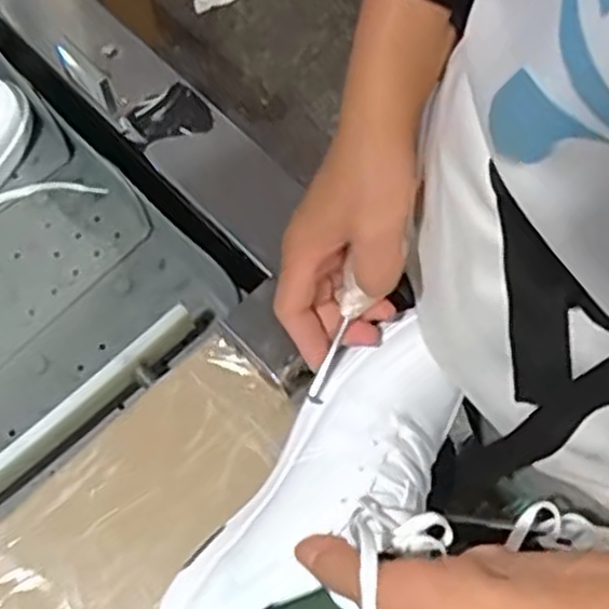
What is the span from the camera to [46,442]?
24.84 inches

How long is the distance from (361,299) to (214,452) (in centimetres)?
17.4

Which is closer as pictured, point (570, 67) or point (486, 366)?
point (570, 67)

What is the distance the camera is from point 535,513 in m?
0.542

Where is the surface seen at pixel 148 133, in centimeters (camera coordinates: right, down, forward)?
(-13.5, -14.8, 71.2)

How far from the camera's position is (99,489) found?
1.964 feet

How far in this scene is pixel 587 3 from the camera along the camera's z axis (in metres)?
0.285

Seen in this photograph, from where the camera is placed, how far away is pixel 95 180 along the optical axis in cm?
75.3

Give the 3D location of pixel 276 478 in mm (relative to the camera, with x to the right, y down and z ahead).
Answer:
(-18, 113, 531)

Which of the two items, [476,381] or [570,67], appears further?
[476,381]

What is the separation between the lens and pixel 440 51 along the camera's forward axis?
0.482 metres

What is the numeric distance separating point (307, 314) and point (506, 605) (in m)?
0.208

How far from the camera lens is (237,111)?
5.268ft

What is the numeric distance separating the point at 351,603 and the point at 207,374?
23.5 centimetres

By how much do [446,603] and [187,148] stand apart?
1.446 feet

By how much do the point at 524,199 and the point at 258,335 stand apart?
0.304 meters

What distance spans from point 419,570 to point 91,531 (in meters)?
0.272

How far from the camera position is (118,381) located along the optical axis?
0.648m

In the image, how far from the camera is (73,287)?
723 millimetres

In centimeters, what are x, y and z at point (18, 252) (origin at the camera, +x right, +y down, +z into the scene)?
(-25.3, -4.6, 72.9)
